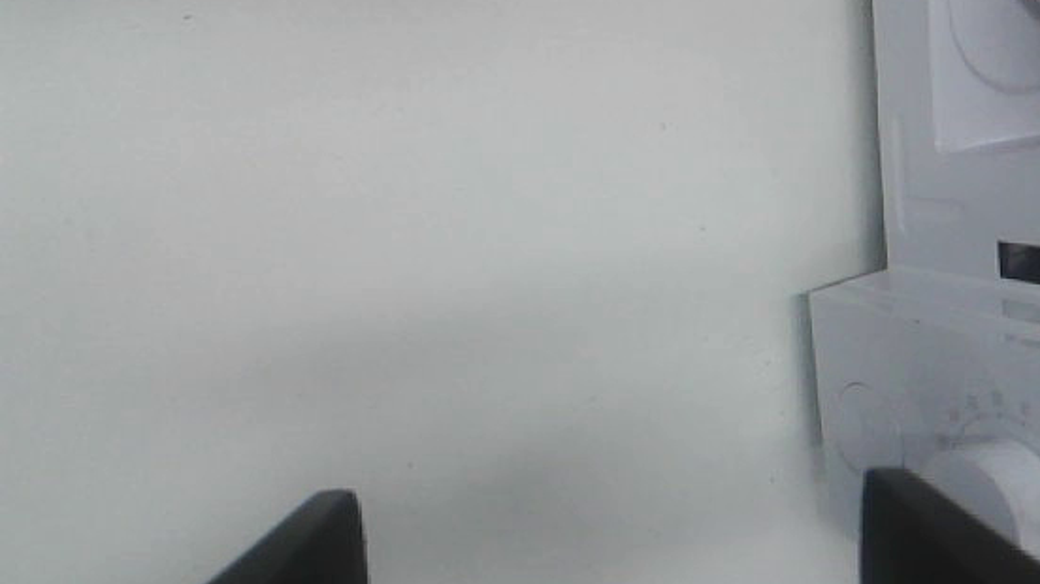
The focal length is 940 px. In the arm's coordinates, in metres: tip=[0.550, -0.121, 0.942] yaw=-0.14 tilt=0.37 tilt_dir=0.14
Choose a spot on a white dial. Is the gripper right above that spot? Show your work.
White dial: at (997, 500)
Spot straight below the gripper: (372, 245)
Gap right in the picture ~ 0.139 m
Gap up in the picture ~ -0.052 m
Picture right, in the arm's axes = (cos(yaw), sin(yaw)) = (cos(-0.14), sin(-0.14)) = (0.990, -0.140)
Picture up, in the arm's axes = (-sin(yaw), cos(yaw)) = (0.140, 0.990)
Move = gap right * picture right + gap up * picture up = 0.139 * (0.990, -0.140) + (-0.052) * (0.140, 0.990) = (0.130, -0.071) m
New position = tip + move = (0.550, -0.121) + (0.130, -0.071) = (0.680, -0.192) m
Distance to move = sqrt(0.130**2 + (-0.071)**2) = 0.148 m
Lined up (within 0.02 m)? 0.148 >= 0.02, so no
